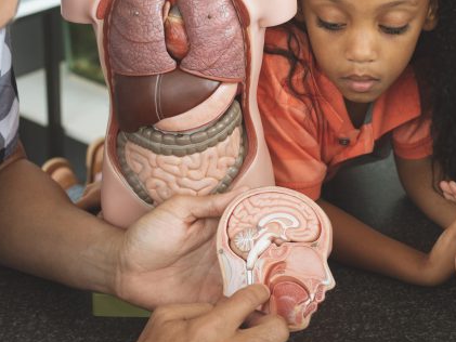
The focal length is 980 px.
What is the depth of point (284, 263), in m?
0.979
